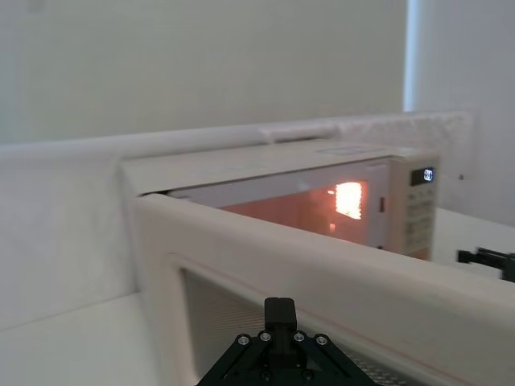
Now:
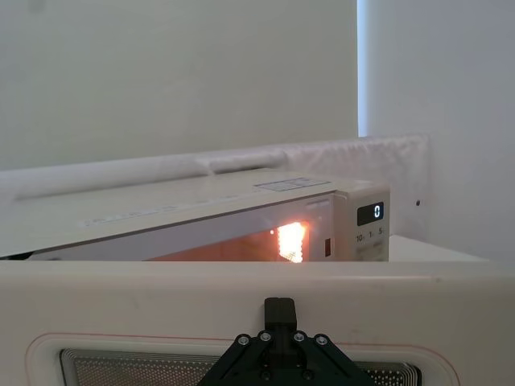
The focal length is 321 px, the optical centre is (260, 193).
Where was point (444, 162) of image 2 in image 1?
[491, 137]
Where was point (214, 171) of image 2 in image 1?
[274, 140]
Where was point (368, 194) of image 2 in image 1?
[421, 158]
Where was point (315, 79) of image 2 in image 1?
[364, 54]
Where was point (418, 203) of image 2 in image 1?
[461, 178]
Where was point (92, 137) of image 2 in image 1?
[169, 109]
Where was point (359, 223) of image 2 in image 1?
[412, 184]
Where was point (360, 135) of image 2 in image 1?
[405, 110]
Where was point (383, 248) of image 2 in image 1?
[431, 208]
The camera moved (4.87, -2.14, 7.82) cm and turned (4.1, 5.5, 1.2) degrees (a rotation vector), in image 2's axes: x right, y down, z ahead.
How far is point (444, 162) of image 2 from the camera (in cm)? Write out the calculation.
Match in image 1: (491, 137)
Lens distortion: small
With the camera's turn undone = (491, 137) rotated by (-4.1, -5.5, -1.2) degrees = (444, 159)
Shift in y = 159 - 162 = -3 px, too small to triangulate
Estimated depth ≈ 93.1 cm
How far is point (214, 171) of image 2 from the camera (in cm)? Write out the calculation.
Match in image 1: (274, 140)
Lens distortion: small
With the camera's turn undone = (274, 140) rotated by (-4.1, -5.5, -1.2) degrees = (242, 163)
Shift in x = 242 - 214 = 28 px
Pixels from centre = 242 - 260 = -18 px
Depth = (focal length · move right - pixels from centre · move ahead) / shift = (321 · 4.87 - (-18) · 7.82) / 28 = (1563.27 - (-140.76)) / 28 = 1704.03 / 28 = 60.9 cm
